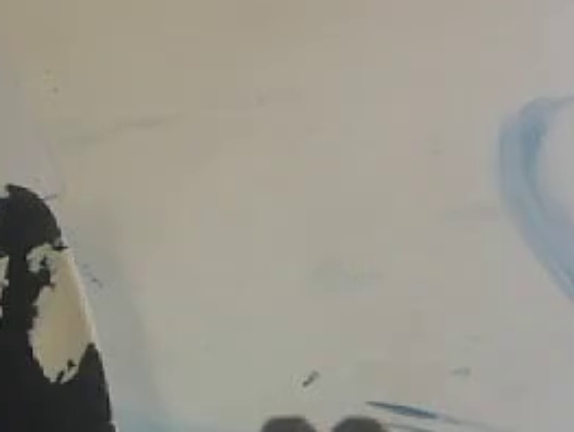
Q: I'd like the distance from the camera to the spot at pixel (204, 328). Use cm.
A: 37.9 cm.
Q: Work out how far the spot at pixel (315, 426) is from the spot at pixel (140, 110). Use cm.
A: 22.8 cm
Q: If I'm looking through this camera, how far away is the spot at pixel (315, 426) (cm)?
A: About 33.5 cm from the camera.
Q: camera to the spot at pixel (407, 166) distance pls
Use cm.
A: Approximately 44.8 cm.
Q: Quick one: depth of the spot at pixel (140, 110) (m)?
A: Estimated at 0.515 m.
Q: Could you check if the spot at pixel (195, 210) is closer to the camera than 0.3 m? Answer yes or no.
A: no
